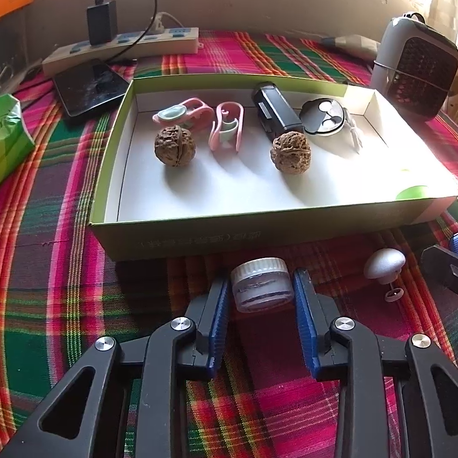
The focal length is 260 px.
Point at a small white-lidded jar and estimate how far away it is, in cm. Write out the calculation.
Position in the image: (261, 283)
Opposite edges: (232, 291), (290, 277)
Size in pixels = √((290 - 232)² + (291 - 277)²) = 60 px
Real size ≈ 2.6 cm
Depth = focal length × real size / size in pixels = 260 × 2.6 / 60 = 11.3 cm
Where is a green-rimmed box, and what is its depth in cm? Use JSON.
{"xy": [261, 232], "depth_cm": 12.4}
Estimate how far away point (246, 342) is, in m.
0.111
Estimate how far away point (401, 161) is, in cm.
21.7
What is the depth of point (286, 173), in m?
0.182
